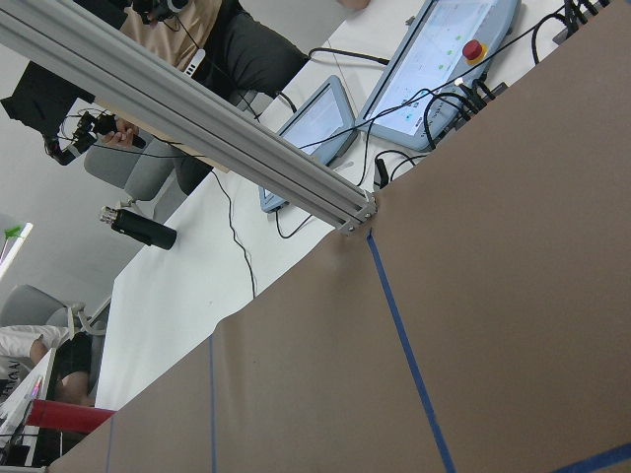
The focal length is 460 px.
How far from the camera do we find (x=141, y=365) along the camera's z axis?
4.205ft

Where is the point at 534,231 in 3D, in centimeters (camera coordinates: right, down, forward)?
(22.5, -0.4, 47.1)

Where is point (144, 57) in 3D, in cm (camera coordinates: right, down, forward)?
(-16.9, -17.4, 44.7)

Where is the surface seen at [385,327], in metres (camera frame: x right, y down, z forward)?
(0.086, 0.115, 0.566)

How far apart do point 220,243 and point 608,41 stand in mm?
951

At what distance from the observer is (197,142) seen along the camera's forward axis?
517 millimetres

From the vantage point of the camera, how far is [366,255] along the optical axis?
25.10 inches

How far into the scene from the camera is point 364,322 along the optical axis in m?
0.596

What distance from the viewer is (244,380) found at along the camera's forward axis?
73.8 cm

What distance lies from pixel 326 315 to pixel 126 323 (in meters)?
1.049

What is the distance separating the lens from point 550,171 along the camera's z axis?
0.482 metres

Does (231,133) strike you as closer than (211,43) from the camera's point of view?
Yes

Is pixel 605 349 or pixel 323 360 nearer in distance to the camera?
pixel 605 349

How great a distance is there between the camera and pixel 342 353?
60.3cm

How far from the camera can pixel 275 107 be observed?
1.262 meters

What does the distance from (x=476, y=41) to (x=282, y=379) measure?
596 mm

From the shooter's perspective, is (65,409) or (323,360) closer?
(323,360)

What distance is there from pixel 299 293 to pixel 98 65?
0.420 m

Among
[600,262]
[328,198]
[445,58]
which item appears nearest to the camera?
[600,262]

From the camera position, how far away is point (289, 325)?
0.705 m

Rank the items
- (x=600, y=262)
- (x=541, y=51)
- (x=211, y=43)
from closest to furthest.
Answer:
(x=600, y=262) → (x=541, y=51) → (x=211, y=43)

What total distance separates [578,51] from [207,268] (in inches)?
37.71

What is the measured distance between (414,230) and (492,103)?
0.185 meters
